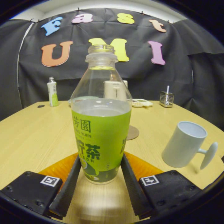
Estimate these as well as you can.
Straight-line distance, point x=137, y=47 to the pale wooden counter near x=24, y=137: 99.5 cm.
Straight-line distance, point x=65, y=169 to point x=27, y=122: 38.3 cm.
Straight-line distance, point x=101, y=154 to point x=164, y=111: 52.1 cm.
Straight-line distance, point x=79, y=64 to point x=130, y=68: 40.4 cm.
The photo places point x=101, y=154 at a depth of 9.0 cm.
